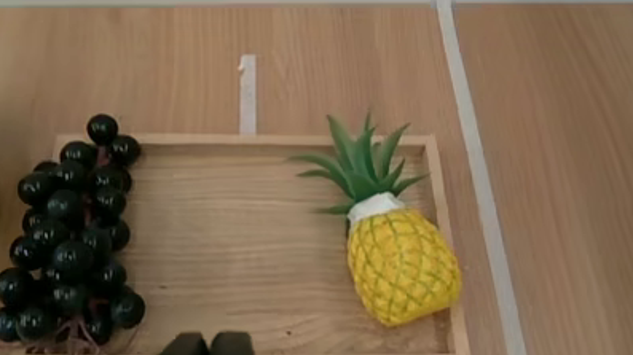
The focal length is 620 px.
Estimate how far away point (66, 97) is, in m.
0.47
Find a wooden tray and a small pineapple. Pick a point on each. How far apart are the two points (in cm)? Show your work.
Wooden tray: at (230, 250), depth ≈ 39.9 cm
Small pineapple: at (407, 274), depth ≈ 33.4 cm
Difference in the image plane ≈ 10.1 cm
Depth difference = 39.9 - 33.4 = 6.5 cm
Distance = sqrt(difference in the image plane^2 + depth difference^2) = sqrt(10.1^2 + 6.5^2) = 12.0 cm
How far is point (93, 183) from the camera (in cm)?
37.9
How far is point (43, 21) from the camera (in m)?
0.51
